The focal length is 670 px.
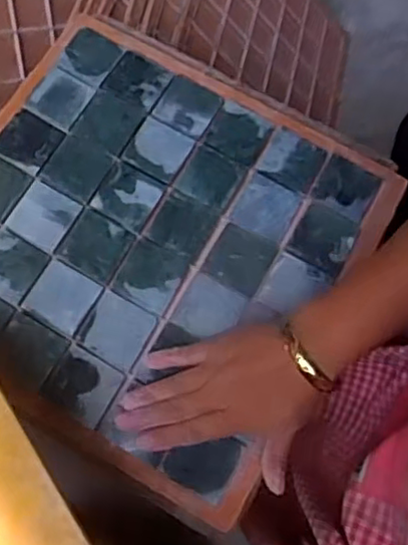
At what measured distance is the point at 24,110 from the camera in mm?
575

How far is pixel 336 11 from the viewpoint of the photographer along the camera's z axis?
3.607 ft

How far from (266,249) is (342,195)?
8.2 cm

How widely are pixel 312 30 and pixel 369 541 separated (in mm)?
770

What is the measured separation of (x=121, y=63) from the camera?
1.960 feet

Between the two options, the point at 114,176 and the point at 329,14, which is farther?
the point at 329,14

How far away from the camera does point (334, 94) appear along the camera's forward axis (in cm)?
101.8

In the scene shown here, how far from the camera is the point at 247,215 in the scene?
567 mm

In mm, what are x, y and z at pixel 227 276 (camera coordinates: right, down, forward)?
(18, 3, 552)

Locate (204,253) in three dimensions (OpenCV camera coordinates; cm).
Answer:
(-0.1, -1.6, 55.4)

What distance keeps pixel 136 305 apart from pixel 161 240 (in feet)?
0.194

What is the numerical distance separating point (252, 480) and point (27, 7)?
546mm

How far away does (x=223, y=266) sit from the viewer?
1.815 ft

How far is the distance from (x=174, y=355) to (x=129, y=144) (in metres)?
0.190

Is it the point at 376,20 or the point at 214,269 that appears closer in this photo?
the point at 214,269

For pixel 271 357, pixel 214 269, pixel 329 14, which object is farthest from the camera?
pixel 329 14

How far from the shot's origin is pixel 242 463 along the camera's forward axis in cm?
51.4

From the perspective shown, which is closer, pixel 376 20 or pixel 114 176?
pixel 114 176

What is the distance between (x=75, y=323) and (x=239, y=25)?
0.513 m

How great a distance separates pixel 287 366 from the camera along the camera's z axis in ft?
1.623

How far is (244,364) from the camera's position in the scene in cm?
50.0

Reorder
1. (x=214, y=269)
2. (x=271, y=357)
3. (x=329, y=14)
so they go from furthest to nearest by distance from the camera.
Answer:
(x=329, y=14) → (x=214, y=269) → (x=271, y=357)

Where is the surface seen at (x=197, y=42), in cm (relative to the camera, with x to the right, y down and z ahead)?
(-0.8, -27.5, 79.3)
